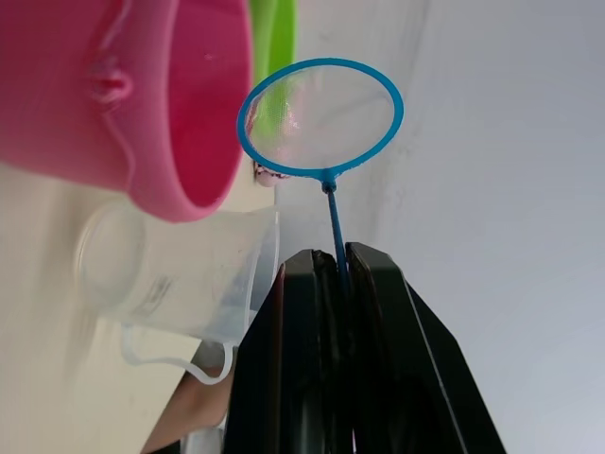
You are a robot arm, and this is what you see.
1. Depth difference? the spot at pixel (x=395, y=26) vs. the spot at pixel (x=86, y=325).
The additional distance from the camera to the spot at pixel (x=395, y=26), beyond the spot at pixel (x=86, y=325), is 14.7in.
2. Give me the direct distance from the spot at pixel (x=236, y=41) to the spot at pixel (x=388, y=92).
The segment joining the spot at pixel (x=236, y=41) and the spot at pixel (x=388, y=92) has a length of 3.3in.
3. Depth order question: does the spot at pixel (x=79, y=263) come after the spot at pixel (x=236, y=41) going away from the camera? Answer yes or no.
yes
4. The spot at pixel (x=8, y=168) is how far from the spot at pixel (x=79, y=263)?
The actual distance between the spot at pixel (x=79, y=263) and the spot at pixel (x=8, y=168) is close to 3.2in.
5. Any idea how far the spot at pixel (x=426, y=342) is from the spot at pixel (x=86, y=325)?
The distance from the spot at pixel (x=426, y=342) to the spot at pixel (x=86, y=325) is 10.3in.
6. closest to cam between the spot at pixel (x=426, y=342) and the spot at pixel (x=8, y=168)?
In the depth comparison of the spot at pixel (x=426, y=342) and the spot at pixel (x=8, y=168), the closer one is the spot at pixel (x=426, y=342).
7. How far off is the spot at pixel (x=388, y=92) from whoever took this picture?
The distance from the camera to the spot at pixel (x=388, y=92) comes out to 6.9in.
